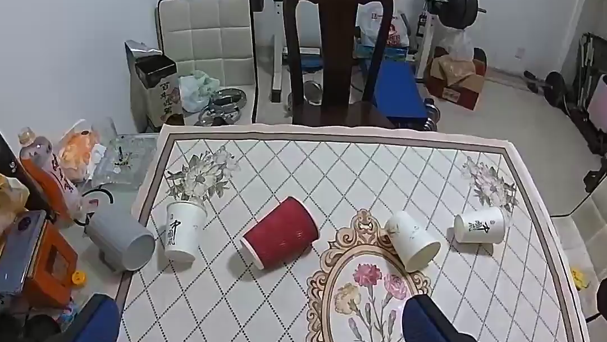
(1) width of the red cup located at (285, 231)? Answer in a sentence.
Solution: That'd be about 11.6 centimetres.
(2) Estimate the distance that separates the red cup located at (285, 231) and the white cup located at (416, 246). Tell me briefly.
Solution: About 21.3 centimetres.
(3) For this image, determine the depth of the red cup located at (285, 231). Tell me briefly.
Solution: 53.4 centimetres, roughly.
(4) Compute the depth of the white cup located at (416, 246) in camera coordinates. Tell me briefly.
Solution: Maybe 50.2 centimetres.
